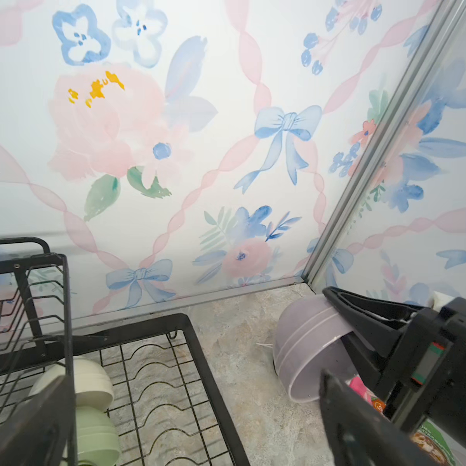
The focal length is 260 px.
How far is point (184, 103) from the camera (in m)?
0.402
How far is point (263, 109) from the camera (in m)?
0.455
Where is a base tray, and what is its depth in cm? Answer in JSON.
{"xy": [191, 338], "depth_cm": 49.4}
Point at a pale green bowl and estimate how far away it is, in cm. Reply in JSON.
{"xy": [100, 439], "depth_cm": 30.9}
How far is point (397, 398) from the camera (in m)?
0.179
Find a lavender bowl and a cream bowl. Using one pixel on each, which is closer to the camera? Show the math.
Lavender bowl: pixel (304, 351), depth ≈ 22.8 cm
Cream bowl: pixel (90, 382), depth ≈ 34.9 cm
Comparison: 22.8 < 34.9
Closer to the camera: lavender bowl
